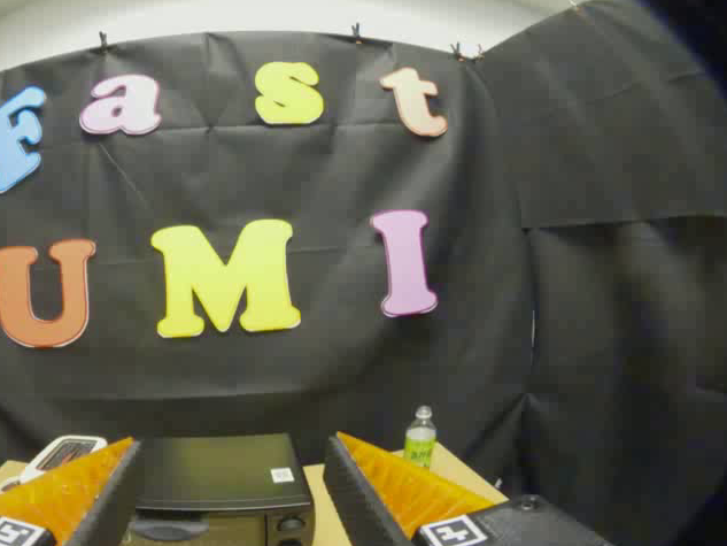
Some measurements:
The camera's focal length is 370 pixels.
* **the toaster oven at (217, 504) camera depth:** 36.4 cm
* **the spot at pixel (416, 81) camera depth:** 105.8 cm
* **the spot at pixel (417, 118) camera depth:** 103.8 cm
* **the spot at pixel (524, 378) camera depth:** 104.8 cm
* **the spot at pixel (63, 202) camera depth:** 70.4 cm
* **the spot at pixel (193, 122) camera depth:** 85.0 cm
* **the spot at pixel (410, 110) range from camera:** 103.6 cm
